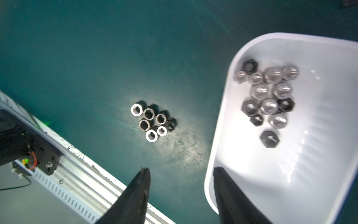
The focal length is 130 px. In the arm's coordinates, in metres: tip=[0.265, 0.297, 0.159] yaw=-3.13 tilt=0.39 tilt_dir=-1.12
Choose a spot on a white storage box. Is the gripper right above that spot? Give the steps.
White storage box: pixel (310, 175)
Going straight down, the gripper lands at: (192, 128)
Gap right in the picture: about 0.186 m
Gap up in the picture: about -0.056 m
Picture right, in the arm's axes = (cos(yaw), sin(yaw)) = (cos(-3.13), sin(-3.13)) = (-1.000, -0.012)
Picture up, in the arm's axes = (-sin(yaw), cos(yaw)) = (0.012, -1.000)
Move = gap right * picture right + gap up * picture up = 0.186 * (-1.000, -0.012) + (-0.056) * (0.012, -1.000) = (-0.187, 0.054) m
Goal = tip + move = (0.265, 0.297) + (-0.187, 0.054) = (0.078, 0.351) m
Length of the move = sqrt((-0.187)^2 + 0.054^2) = 0.195 m
Lined up (within 0.02 m)? 0.195 >= 0.02, so no
